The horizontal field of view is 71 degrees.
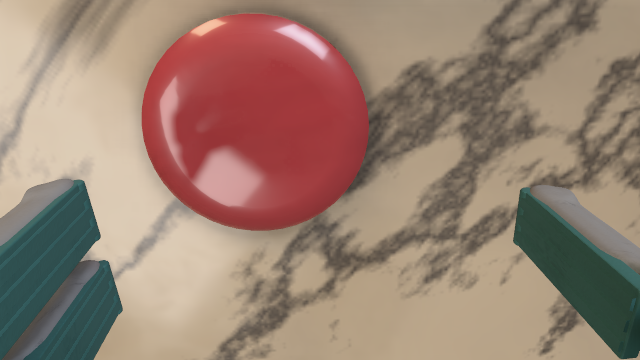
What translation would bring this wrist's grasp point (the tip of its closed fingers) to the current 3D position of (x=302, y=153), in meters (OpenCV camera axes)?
(-0.004, -0.024, 0.031)

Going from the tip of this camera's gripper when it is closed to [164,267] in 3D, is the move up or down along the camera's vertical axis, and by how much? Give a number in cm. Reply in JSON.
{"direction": "down", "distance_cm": 2.2}

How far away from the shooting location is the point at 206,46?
147mm

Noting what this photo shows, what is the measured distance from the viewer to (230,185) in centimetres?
16.6

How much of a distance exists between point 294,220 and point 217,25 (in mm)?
76

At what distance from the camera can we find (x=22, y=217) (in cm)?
10.0

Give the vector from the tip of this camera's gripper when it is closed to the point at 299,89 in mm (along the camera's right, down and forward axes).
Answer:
(-5, -46, 21)

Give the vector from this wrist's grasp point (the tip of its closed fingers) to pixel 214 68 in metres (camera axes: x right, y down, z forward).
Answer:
(-0.033, -0.052, 0.017)

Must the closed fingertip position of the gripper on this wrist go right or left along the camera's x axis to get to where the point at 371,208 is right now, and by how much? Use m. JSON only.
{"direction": "right", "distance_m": 0.023}

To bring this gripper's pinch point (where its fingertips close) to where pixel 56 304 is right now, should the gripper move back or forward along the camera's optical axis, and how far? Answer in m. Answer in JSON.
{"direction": "back", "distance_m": 0.019}

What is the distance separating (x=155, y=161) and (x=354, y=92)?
7.6 cm

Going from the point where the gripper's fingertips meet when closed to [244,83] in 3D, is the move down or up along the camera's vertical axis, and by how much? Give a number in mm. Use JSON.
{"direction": "up", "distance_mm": 47}

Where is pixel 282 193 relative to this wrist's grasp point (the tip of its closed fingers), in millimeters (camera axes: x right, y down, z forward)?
(-12, -10, 36)

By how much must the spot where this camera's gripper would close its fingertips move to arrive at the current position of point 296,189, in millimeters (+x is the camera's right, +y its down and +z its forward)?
(-7, -11, 36)

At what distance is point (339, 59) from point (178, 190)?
0.249 ft

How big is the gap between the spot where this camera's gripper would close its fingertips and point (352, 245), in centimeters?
6.3

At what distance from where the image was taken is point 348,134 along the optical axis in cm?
16.1

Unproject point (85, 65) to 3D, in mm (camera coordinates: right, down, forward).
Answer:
(-82, -40, 156)

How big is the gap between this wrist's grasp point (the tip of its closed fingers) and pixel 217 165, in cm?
5.1

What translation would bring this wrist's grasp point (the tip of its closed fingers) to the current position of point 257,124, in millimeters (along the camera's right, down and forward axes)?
(-20, -34, 25)
